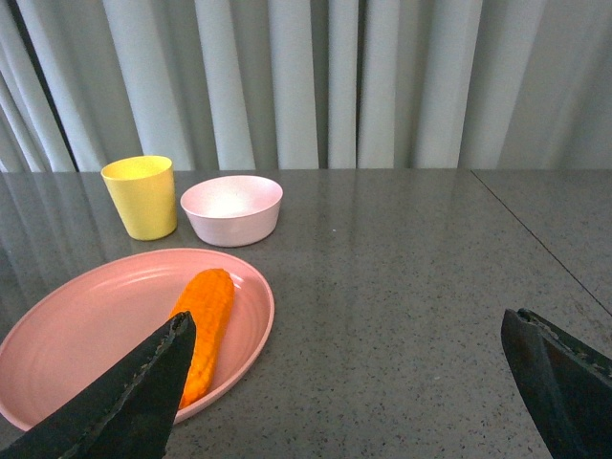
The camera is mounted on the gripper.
[request] Tapping the cup located at [139, 182] on its right edge sends it which way, toward the centre or away from the centre of the image?
[reply] away from the centre
[request] If the camera image were mistakenly flipped horizontally, would the cup located at [139, 182] appear to the left or right of the gripper?
[reply] right
